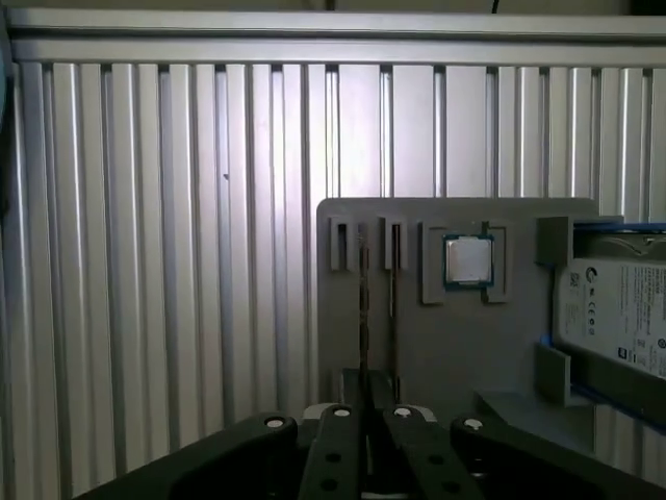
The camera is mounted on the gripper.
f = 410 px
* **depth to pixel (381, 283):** 11.5 inches
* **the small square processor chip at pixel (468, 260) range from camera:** 11.2 inches
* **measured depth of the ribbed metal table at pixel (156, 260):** 11.6 inches
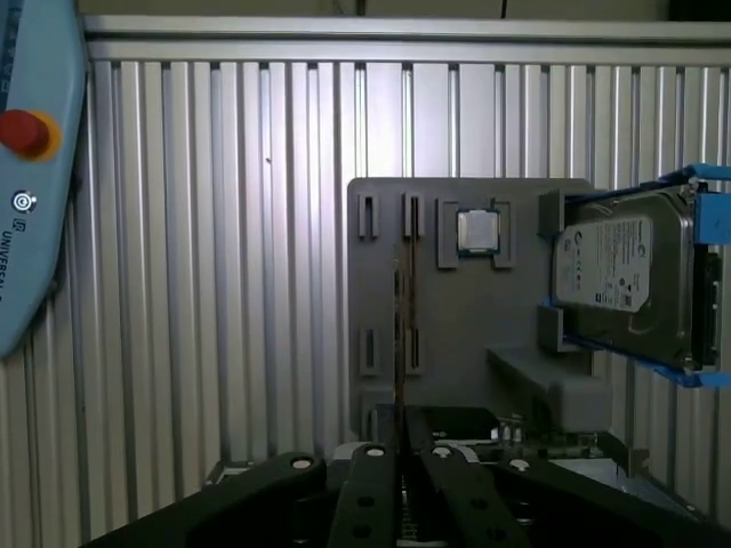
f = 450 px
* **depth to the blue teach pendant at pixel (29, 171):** 12.9 inches
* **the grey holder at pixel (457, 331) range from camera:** 14.8 inches
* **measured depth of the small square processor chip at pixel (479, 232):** 14.2 inches
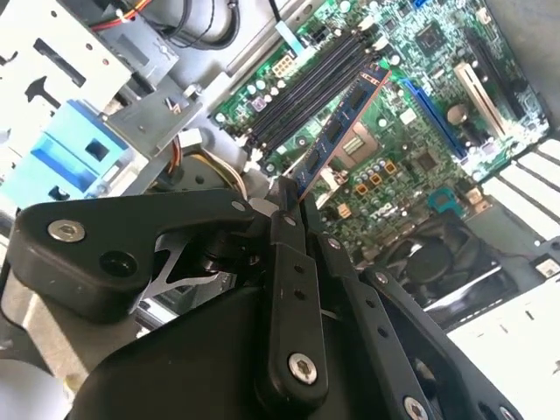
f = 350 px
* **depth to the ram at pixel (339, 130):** 5.6 inches
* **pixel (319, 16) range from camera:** 11.8 inches
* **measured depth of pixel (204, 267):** 4.2 inches
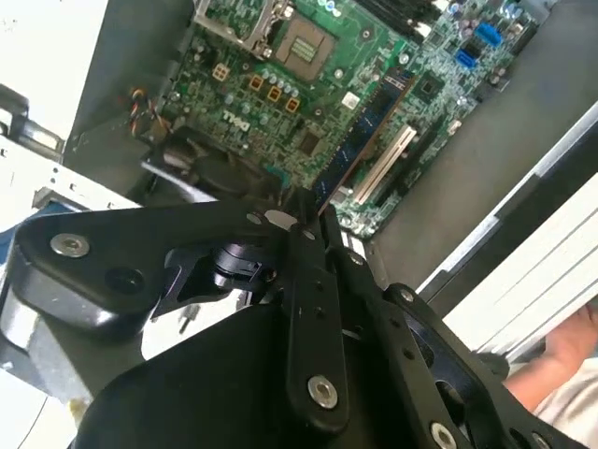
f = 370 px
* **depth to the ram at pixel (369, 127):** 5.6 inches
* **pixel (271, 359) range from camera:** 2.9 inches
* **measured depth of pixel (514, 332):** 19.3 inches
